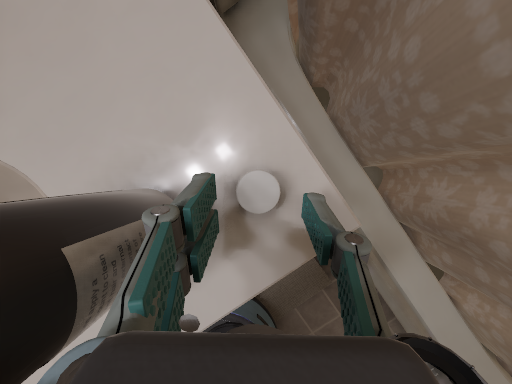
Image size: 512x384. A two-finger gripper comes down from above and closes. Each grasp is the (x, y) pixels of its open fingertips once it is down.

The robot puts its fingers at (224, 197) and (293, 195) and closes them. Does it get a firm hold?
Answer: Yes

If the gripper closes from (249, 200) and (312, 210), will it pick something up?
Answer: No

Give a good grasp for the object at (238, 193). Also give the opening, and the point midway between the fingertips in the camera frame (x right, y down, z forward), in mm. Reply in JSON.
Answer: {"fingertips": [[227, 185], [290, 195]], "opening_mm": 54, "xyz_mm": [2, -1, 183]}

